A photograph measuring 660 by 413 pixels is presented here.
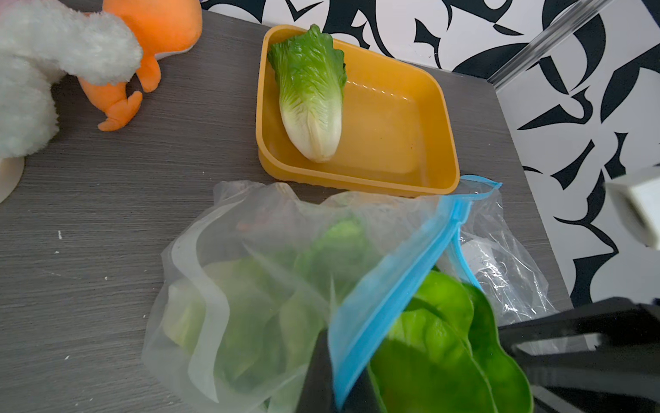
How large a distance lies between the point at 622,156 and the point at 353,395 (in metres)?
0.775

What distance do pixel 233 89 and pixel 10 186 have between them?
0.929 feet

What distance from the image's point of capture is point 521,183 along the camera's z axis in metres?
0.671

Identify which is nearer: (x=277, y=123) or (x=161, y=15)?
(x=161, y=15)

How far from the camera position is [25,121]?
0.892ft

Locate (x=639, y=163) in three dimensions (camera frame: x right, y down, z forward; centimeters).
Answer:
(59.5, -7.9, 54.4)

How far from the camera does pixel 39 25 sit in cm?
27.7

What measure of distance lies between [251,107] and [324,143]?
14.9 cm

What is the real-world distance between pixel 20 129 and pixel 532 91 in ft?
3.101

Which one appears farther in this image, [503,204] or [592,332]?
[503,204]

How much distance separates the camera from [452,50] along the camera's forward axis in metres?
0.679

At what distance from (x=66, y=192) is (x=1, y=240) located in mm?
67

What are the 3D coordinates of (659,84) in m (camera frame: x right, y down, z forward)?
(0.607, -0.211, 0.510)

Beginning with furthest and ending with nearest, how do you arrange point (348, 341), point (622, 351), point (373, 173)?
1. point (373, 173)
2. point (622, 351)
3. point (348, 341)

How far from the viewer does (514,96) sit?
754mm

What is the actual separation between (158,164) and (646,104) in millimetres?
850

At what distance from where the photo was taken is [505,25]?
24.94 inches

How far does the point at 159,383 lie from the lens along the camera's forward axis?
1.061 feet

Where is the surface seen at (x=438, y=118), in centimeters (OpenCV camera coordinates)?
(20.4, -15.7, 53.1)

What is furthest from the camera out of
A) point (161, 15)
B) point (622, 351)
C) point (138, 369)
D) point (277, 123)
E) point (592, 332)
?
point (277, 123)

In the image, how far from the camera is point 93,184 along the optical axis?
0.347m

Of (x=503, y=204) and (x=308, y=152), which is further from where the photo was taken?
(x=503, y=204)

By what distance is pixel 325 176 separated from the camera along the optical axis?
0.402 metres
